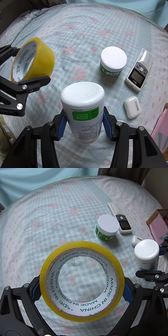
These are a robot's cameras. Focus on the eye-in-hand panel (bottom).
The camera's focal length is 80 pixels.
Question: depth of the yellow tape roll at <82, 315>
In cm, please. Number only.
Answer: 7.0

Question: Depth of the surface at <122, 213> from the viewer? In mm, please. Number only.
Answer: 275

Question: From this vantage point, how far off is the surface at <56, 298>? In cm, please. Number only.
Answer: 8.6

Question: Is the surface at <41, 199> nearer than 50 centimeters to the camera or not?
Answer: Yes

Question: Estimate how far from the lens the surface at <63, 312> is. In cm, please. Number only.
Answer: 7.2

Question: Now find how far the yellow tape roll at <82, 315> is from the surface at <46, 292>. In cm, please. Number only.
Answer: 4.9

